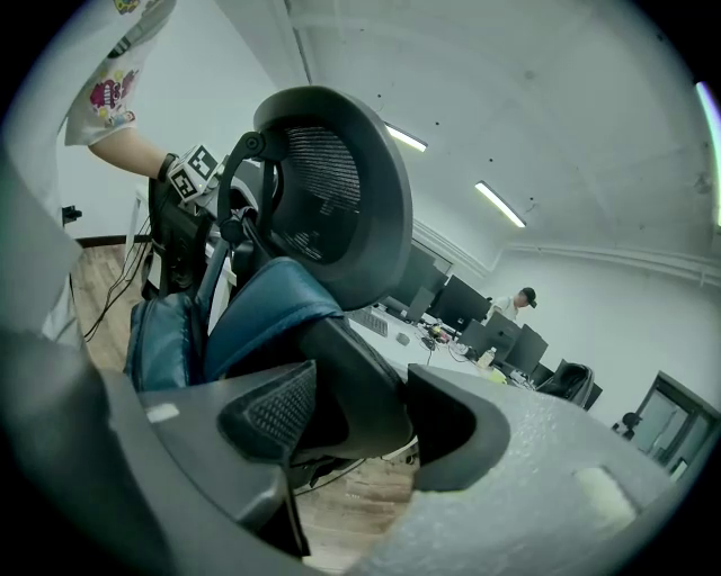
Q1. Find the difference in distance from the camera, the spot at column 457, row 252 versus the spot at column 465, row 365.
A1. 2.35 metres

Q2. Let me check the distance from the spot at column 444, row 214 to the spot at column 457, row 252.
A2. 0.83 metres

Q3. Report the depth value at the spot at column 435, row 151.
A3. 2.37 metres

